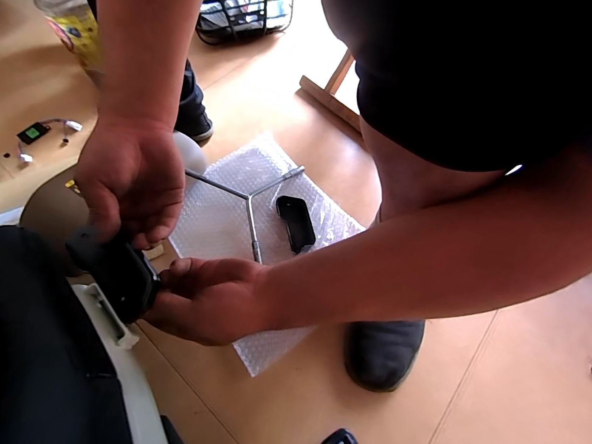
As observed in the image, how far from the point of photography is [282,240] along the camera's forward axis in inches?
20.42

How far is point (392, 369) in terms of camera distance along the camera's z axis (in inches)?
15.14

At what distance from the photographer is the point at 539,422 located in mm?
385

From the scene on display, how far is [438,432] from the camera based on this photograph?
15.17 inches

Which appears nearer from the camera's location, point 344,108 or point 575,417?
point 575,417

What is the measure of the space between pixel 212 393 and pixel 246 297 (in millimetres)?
243

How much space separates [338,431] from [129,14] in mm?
538

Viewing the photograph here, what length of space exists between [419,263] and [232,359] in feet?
1.19

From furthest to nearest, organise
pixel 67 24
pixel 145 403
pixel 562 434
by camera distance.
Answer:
pixel 67 24 → pixel 562 434 → pixel 145 403

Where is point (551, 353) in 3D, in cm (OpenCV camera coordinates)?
(37.5, 19.4, 42.0)

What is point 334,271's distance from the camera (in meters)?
0.26

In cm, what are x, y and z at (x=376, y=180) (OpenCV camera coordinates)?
(16.6, -8.5, 58.7)

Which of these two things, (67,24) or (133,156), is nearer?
(133,156)

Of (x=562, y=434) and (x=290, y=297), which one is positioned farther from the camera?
(x=562, y=434)

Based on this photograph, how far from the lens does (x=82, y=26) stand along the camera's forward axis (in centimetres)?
59.7

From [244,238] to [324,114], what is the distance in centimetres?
36.7

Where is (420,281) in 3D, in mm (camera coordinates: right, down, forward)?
(88, 42, 202)

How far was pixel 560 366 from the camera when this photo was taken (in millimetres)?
413

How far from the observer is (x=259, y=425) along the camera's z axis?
15.40 inches

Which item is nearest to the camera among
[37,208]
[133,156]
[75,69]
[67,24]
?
[133,156]

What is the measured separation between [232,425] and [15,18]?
1.63m

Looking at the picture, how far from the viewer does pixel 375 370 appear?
0.38 meters

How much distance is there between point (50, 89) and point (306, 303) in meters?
0.94
